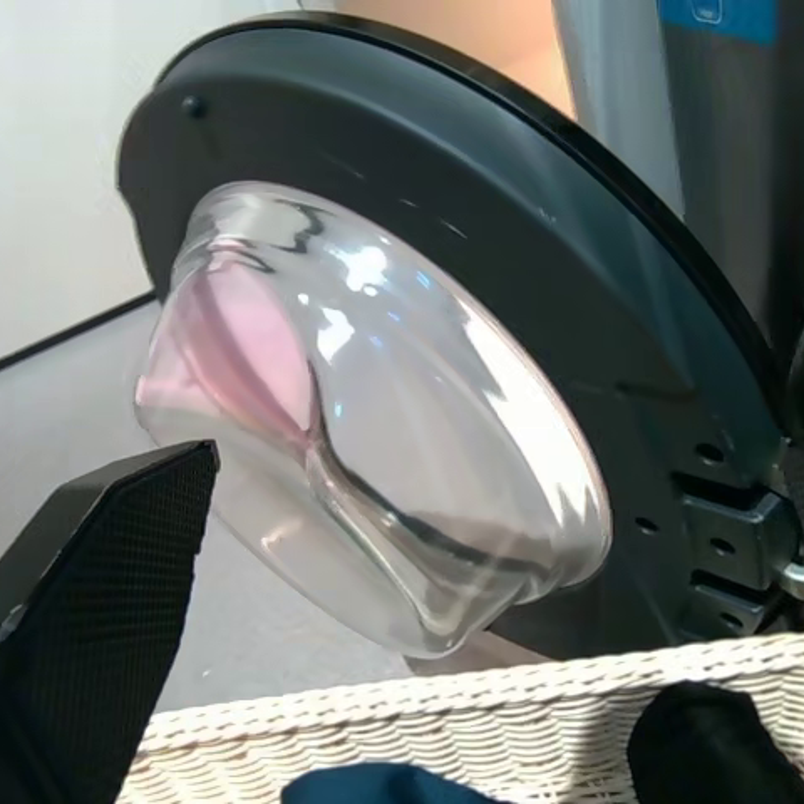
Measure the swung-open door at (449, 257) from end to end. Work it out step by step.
Actual size ≈ 25.2 cm
Edges: (432, 45), (480, 625)
Apparent size = √((480 − 432)² + (625 − 45)²) = 582 px
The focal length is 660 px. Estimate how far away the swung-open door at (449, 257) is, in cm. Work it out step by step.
Depth = focal length × actual size / apparent size = 660 × 25.2 / 582 = 28.6 cm
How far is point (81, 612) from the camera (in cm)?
6.8
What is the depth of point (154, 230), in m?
0.389
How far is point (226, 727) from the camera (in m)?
0.312
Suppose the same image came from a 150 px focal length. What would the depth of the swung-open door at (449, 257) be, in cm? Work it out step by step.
Depth = focal length × actual size / apparent size = 150 × 25.2 / 582 = 6.5 cm
